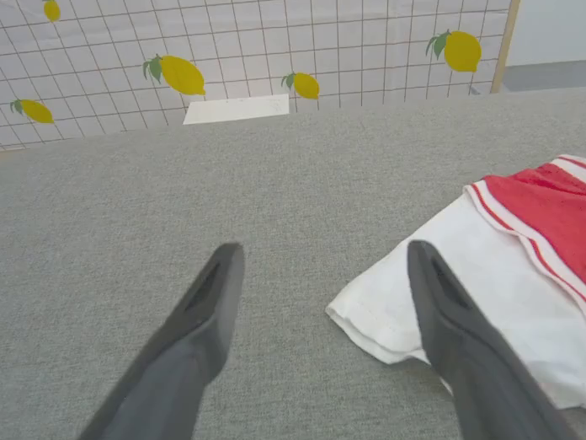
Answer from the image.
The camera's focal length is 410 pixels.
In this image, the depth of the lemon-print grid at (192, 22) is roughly 0.80m.
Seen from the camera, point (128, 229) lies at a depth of 0.29m.
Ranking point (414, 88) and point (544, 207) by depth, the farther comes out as point (414, 88).
